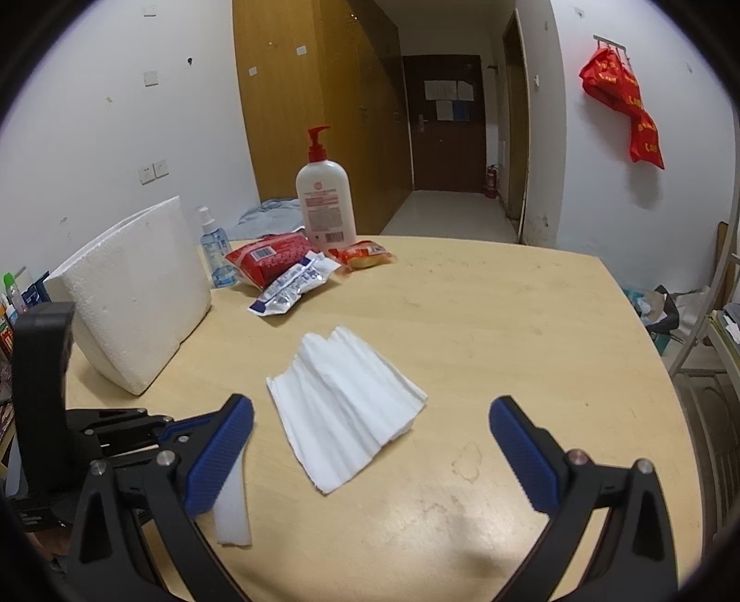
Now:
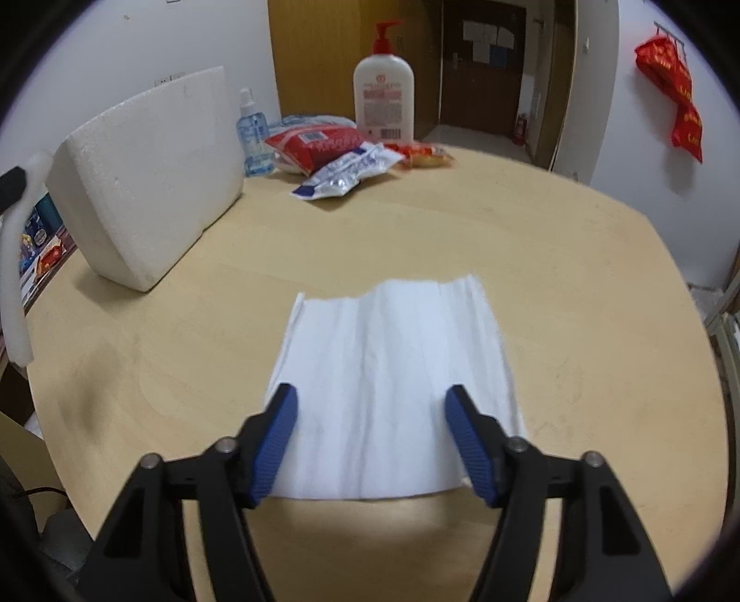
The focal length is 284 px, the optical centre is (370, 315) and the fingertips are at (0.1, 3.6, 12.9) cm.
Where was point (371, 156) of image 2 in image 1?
[312, 268]
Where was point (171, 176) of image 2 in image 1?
[147, 301]
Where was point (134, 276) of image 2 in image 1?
[128, 383]
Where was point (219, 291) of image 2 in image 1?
[192, 401]
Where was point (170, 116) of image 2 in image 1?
[139, 250]
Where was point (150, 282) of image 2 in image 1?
[141, 388]
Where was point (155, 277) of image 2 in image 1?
[144, 384]
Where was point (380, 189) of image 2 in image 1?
[320, 299]
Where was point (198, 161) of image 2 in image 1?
[167, 286]
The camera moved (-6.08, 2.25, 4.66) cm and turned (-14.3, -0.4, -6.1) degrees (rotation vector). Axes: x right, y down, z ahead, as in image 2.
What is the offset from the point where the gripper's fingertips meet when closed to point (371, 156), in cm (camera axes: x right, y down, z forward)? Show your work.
Same point in image 1: (312, 268)
Lens distortion: large, but it mostly cancels out here
With the camera's turn undone = (312, 268) rotated by (14.3, 0.4, 6.1) degrees = (319, 184)
Disparity in x = 319 − 371 = -52 px
Pixels from centre = 319 − 370 = -51 px
Depth = (focal length × move right − pixels from centre × move ahead) / disparity = (284 × (-6.08) − (-51) × 4.66) / (-52) = (-1726.72 − (-237.66)) / (-52) = -1489.06 / (-52) = 28.6 cm
Right of the camera ≈ 0.1 cm
Down from the camera ≈ -18.0 cm
From the fingertips = (right, down, depth) − fingertips = (0.1, -18.0, 28.6) − (0.1, 3.6, 12.9) = (0.0, -21.6, 15.7) cm
If I closed now, would that point be between the fingertips? no
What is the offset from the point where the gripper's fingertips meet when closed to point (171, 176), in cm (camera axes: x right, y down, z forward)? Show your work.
Same point in image 1: (147, 301)
Lens distortion: too large to triangulate
Estimated depth ≈ 18.0 cm
Right of the camera ≈ -17.5 cm
Down from the camera ≈ -12.2 cm
From the fingertips = (right, down, depth) − fingertips = (-17.5, -12.2, 18.0) − (0.1, 3.6, 12.9) = (-17.6, -15.8, 5.1) cm
If I closed now, would that point be between the fingertips? no
